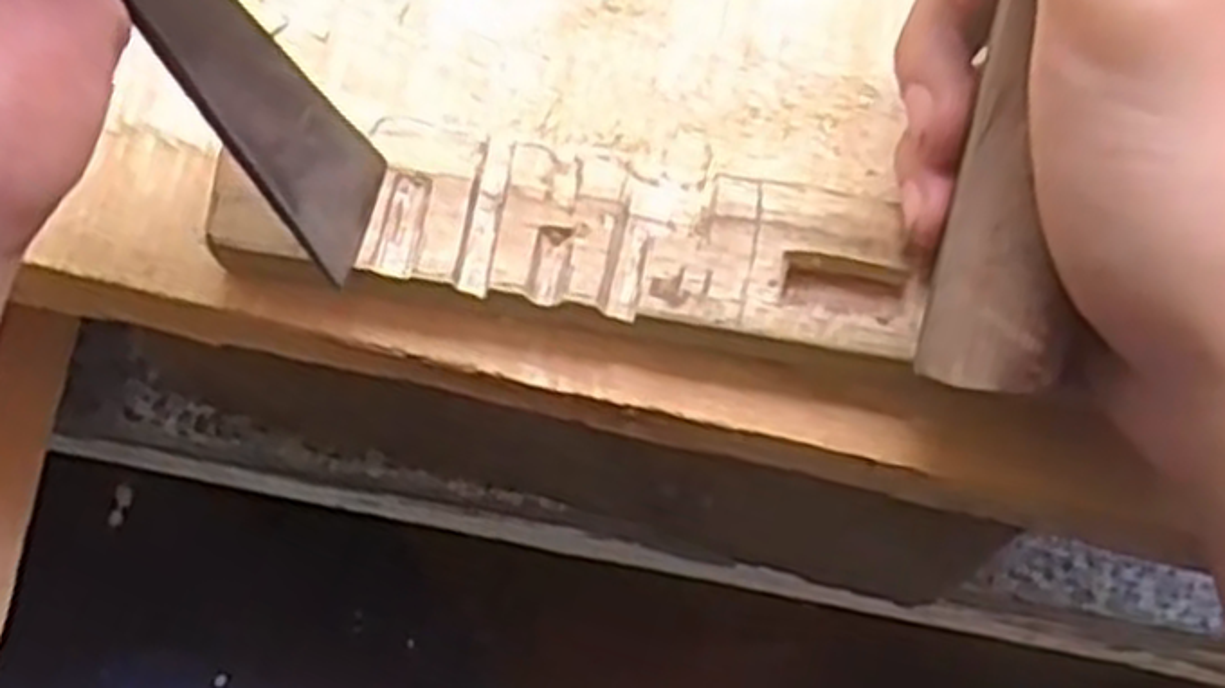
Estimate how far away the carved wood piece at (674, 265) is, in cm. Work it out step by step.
Edge pixels: (206, 224), (925, 269)
True size ≈ 14.4 cm
Apparent size = sqrt((925 - 206)^2 + (269 - 224)^2) = 720 px
Focal length ≈ 1310 px
Distance = focal length * true size / apparent size = 1310 * 14.4 / 720 = 26.2 cm
